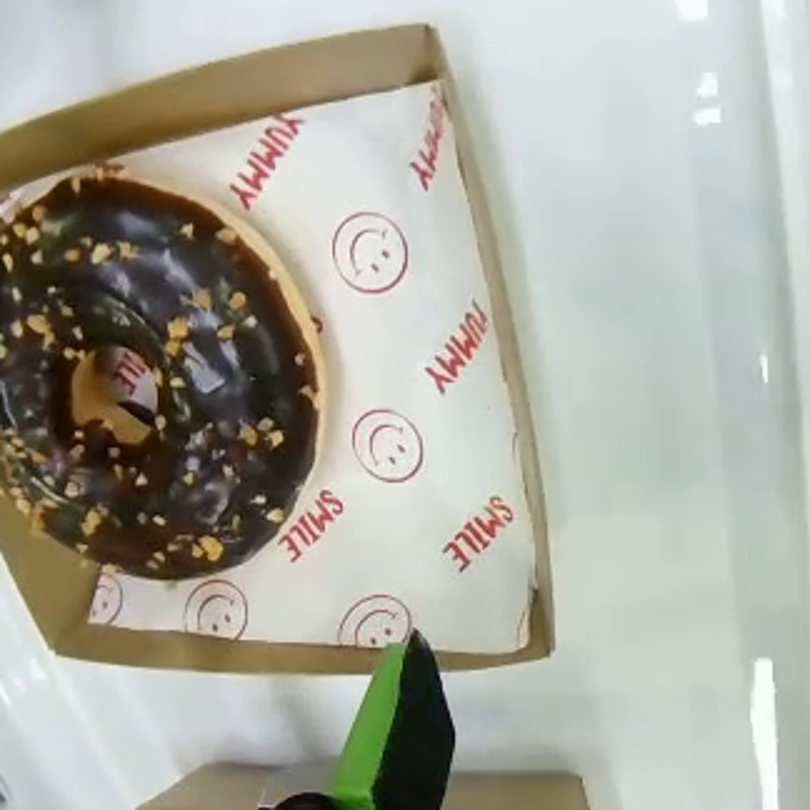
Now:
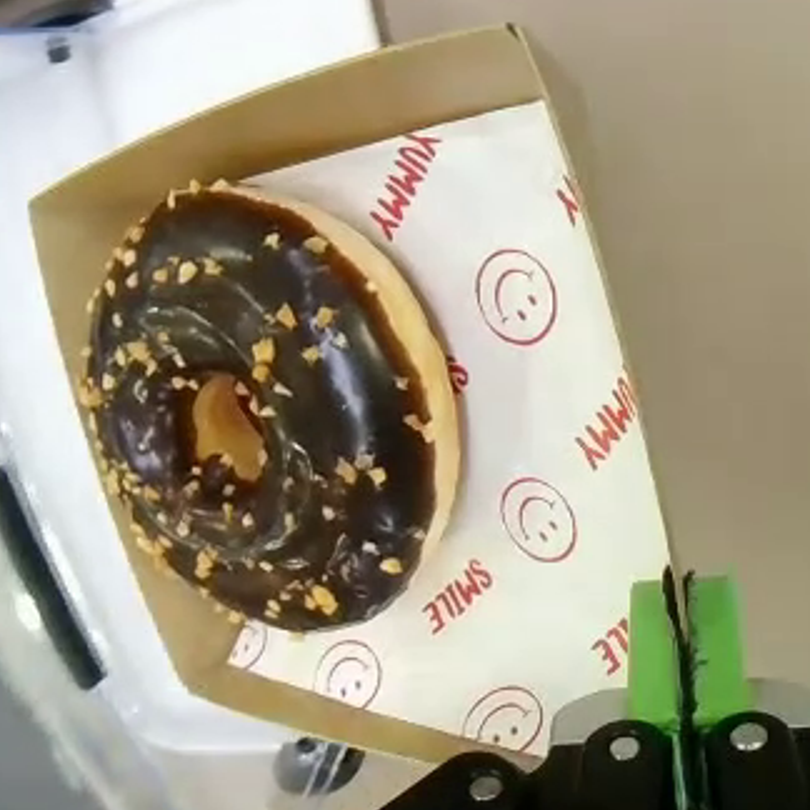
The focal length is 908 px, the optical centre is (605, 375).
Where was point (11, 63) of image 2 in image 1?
out of view
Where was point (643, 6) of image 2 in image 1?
out of view
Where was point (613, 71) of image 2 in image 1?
out of view
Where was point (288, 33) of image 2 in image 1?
out of view
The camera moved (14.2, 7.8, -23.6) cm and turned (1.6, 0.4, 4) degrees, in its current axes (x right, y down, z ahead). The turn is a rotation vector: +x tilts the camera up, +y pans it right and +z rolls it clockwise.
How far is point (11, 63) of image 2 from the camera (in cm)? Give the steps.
Match in image 1: out of view, so can't triangulate
Depth by eye: about 39.4 cm
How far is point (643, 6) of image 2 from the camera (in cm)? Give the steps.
Match in image 1: out of view, so can't triangulate
Depth by eye: about 40.1 cm
